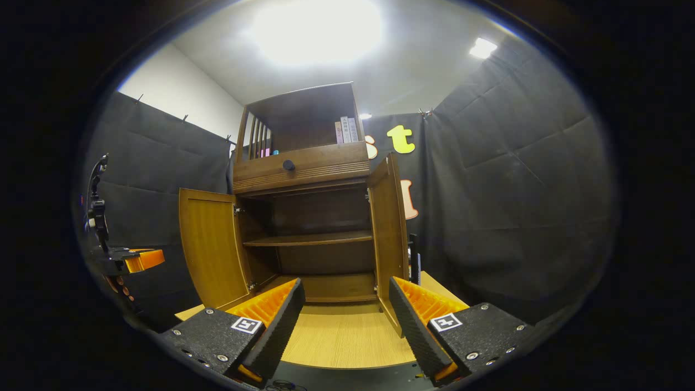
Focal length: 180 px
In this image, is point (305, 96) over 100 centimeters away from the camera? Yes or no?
No

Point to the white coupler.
I don't see any white coupler in this image.

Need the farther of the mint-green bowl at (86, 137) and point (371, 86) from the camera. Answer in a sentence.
There isn't a mint-green bowl in this view.

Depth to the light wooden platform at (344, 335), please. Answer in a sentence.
In this image, the depth of the light wooden platform at (344, 335) is roughly 41.9 centimeters.

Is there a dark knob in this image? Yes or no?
Yes

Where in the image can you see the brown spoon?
I can't answer that: there isn't a brown spoon in the photo.

